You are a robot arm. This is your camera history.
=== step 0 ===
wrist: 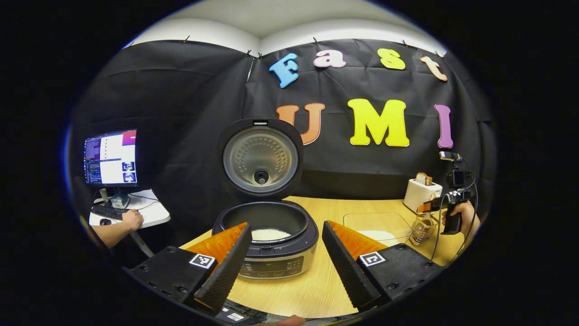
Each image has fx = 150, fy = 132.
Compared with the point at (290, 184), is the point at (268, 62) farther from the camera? yep
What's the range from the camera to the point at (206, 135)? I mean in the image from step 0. 81.2 centimetres
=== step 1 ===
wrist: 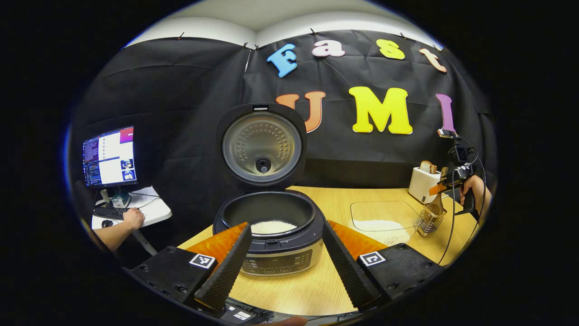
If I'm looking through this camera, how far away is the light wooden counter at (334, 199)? 61.0 centimetres
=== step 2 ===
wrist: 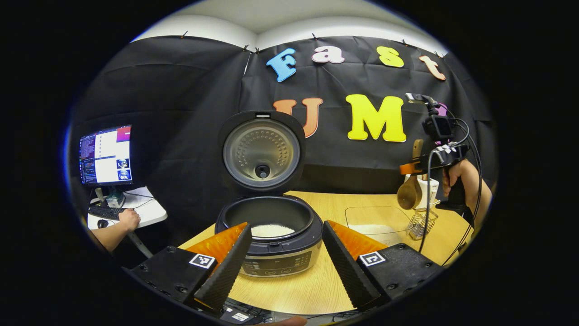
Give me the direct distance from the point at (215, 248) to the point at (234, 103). 106.1 centimetres
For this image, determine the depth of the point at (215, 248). 8.1 centimetres
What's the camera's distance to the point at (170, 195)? 65.8 centimetres
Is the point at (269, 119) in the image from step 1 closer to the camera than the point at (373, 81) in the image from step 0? yep
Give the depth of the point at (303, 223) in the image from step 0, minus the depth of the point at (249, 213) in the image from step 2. -5.5 centimetres
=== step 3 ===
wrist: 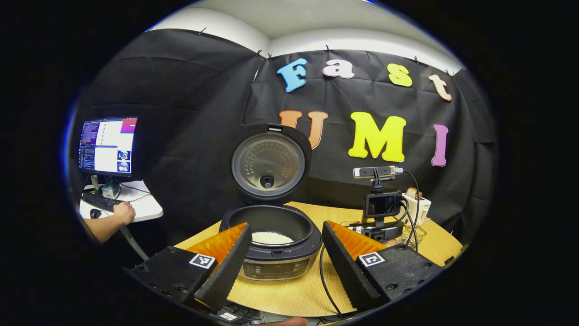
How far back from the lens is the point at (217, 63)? 68.2 centimetres
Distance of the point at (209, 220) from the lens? 85.1 centimetres
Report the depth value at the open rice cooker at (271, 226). 37.2 centimetres
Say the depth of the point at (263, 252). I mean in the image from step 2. 16.4 centimetres
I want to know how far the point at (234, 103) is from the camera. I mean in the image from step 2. 90.9 centimetres
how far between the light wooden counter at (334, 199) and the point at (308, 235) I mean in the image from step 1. 46.2 centimetres
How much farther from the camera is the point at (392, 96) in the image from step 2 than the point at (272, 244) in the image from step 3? 32.3 centimetres
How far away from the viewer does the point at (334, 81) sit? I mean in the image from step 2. 67.8 centimetres
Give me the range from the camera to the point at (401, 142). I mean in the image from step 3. 58.5 centimetres
